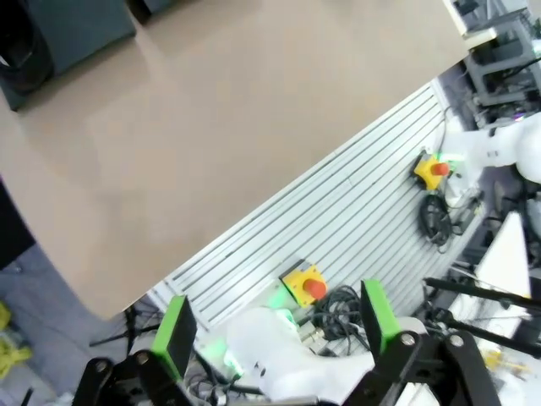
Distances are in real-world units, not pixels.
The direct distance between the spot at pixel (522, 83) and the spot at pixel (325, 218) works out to ninety-three inches.
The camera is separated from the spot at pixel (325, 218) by twenty-nine inches.
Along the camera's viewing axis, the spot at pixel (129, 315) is thirty-six inches out.
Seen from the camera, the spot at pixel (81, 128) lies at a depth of fifteen inches.
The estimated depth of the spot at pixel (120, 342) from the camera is forty-eight inches.
